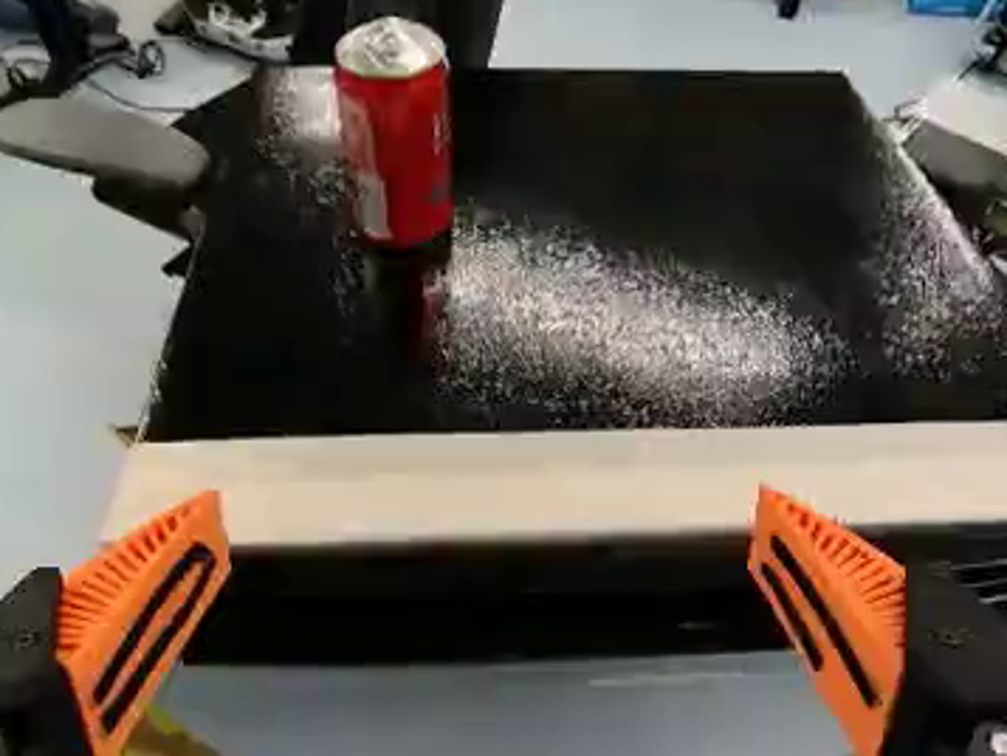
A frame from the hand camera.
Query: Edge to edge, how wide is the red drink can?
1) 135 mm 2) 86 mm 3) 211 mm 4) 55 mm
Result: 4
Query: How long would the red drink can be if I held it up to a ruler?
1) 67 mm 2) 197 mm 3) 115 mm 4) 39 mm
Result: 3
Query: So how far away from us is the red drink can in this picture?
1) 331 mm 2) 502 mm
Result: 1
